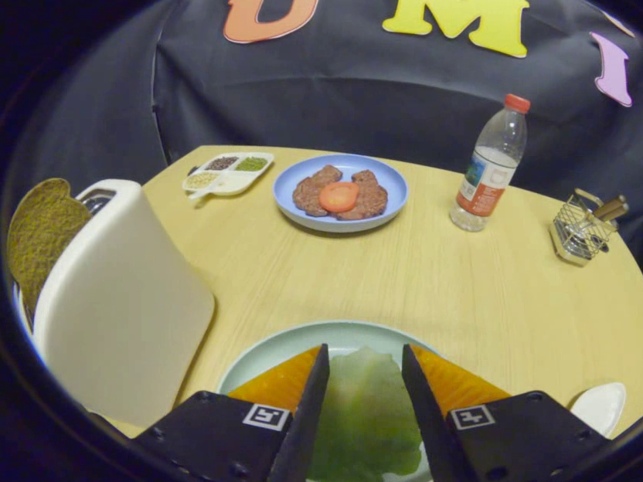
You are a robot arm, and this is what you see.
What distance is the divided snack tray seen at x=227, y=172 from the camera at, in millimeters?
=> Approximately 439 millimeters.
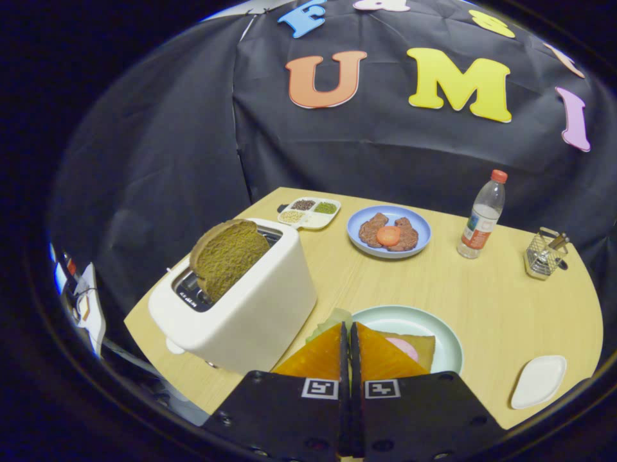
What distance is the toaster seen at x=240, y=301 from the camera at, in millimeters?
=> Approximately 172 millimeters.
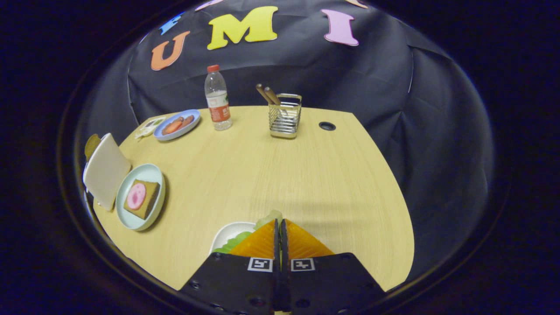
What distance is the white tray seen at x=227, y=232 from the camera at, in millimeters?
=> Approximately 174 millimeters.
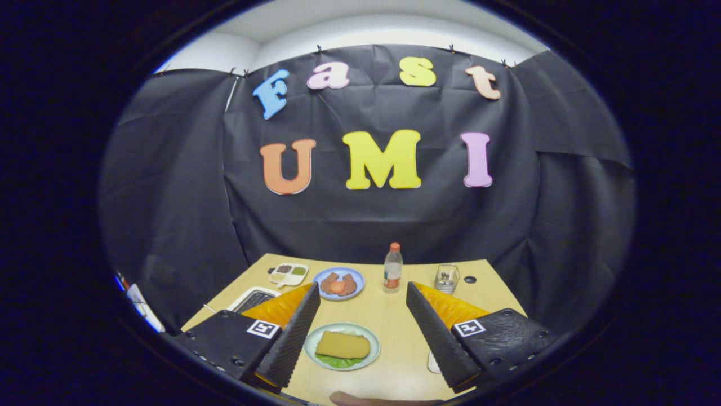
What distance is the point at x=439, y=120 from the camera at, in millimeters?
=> Approximately 714 millimeters.
